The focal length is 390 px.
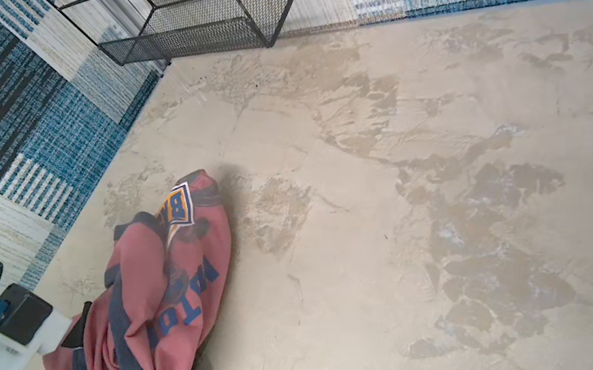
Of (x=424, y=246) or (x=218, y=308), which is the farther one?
(x=218, y=308)

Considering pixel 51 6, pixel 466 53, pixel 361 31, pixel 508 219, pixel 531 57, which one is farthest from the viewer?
pixel 51 6

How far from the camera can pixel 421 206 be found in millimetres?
354

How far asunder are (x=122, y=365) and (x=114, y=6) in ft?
2.00

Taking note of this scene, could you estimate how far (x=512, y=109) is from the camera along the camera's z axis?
0.36 meters

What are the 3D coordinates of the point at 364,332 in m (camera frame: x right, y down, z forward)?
(0.055, 0.113, 0.321)

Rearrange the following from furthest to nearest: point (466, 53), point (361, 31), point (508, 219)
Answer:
point (361, 31)
point (466, 53)
point (508, 219)

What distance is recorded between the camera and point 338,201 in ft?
1.31

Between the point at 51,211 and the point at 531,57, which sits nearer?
the point at 531,57

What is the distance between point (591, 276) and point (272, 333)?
0.25 metres

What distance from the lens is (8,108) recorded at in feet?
2.00

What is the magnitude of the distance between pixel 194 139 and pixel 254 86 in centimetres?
11.4

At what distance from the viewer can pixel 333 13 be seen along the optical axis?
559 mm

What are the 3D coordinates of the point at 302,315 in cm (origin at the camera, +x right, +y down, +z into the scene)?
(0.5, 11.2, 35.4)

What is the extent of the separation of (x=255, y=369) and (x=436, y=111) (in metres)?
0.29

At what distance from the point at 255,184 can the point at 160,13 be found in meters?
0.36

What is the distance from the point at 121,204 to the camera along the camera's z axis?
1.932 feet

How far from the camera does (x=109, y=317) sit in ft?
1.09

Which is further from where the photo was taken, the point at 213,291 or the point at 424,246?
the point at 213,291

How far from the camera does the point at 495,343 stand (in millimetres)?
275

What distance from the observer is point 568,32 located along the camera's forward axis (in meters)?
0.38

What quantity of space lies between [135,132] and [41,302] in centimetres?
44.1

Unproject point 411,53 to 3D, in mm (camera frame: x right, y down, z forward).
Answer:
(126, -136, 456)
